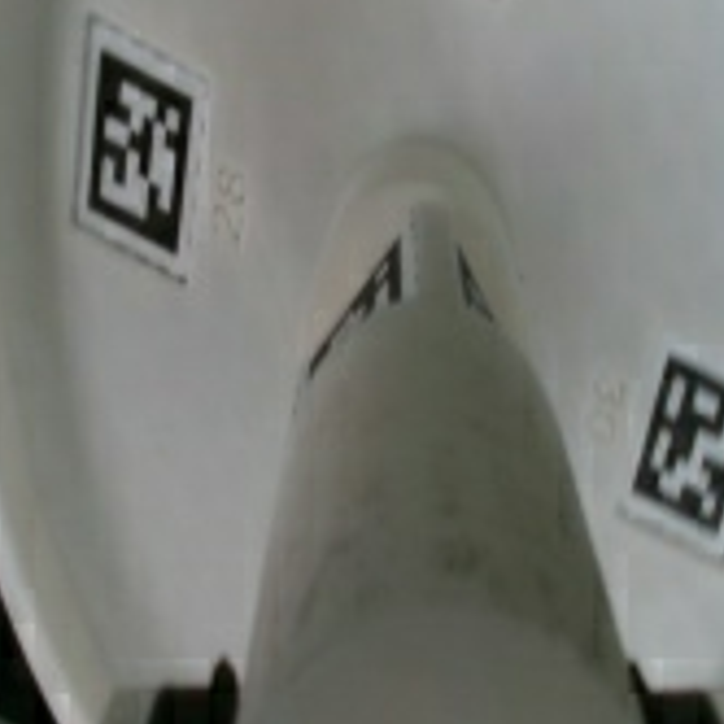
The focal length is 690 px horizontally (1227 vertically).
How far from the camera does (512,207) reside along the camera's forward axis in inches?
5.58

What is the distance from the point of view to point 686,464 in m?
0.15

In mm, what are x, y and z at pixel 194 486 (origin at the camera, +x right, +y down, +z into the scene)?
(-40, 17, 164)

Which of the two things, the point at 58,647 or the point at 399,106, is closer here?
the point at 399,106

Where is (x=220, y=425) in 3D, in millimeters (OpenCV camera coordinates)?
(-33, 8, 160)

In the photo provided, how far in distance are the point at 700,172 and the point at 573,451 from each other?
4.1 cm

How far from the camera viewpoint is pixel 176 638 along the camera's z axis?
0.17m

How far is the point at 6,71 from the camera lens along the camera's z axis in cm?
14.6

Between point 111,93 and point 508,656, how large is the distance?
0.12 meters

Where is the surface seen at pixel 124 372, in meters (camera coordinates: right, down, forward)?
(-0.054, 0.001, 0.160)

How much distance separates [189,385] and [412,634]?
0.11m

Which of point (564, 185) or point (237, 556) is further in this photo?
point (237, 556)

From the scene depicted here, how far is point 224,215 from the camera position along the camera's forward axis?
15.0 cm

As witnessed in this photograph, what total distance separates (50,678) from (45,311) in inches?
1.88

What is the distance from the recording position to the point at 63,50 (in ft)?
0.48

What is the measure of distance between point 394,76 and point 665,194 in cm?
5.6

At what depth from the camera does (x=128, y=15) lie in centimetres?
14.4

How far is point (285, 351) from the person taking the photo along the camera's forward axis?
0.15 metres

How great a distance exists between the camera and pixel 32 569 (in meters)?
0.16

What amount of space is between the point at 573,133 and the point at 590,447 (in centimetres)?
3.9
